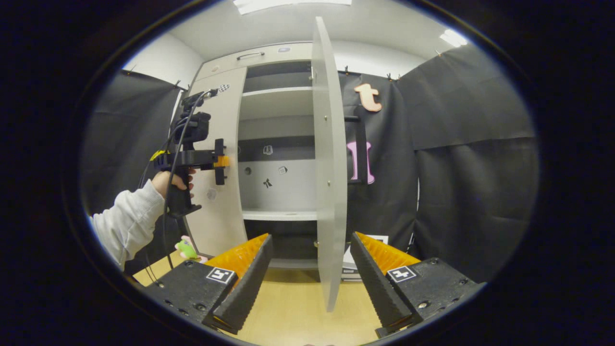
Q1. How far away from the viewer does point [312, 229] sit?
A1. 28.5 inches

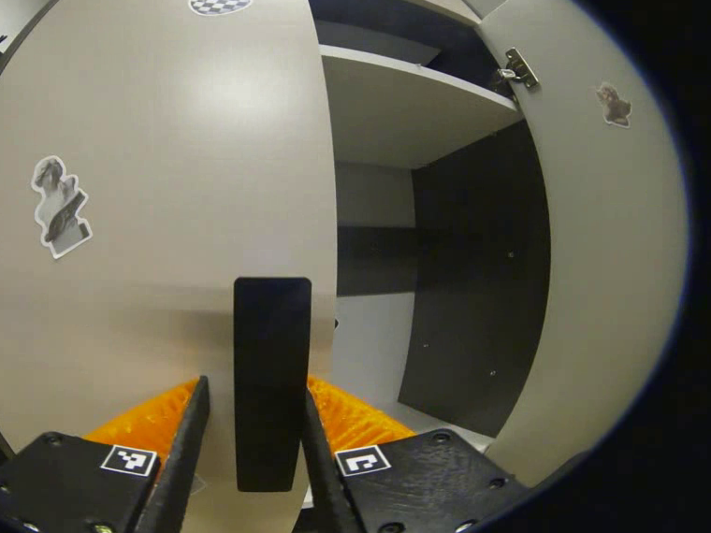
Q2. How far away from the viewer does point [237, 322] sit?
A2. 3.8 inches

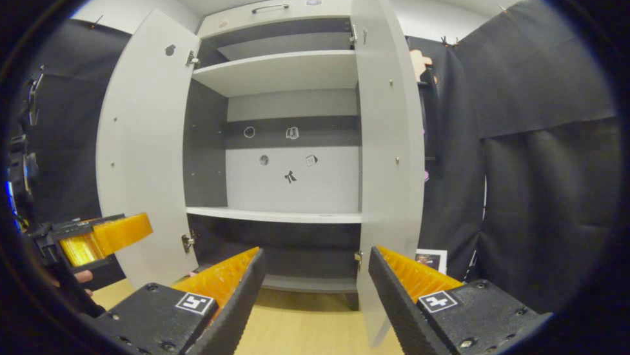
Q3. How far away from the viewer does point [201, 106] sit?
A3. 22.0 inches

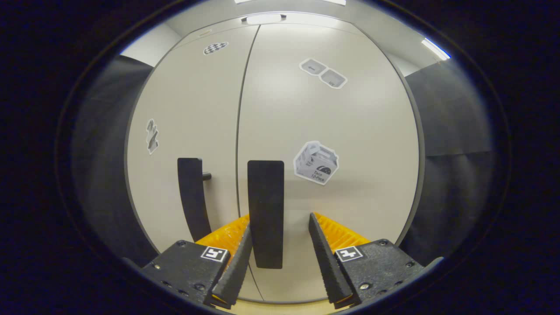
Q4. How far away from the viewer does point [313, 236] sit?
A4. 4.5 inches

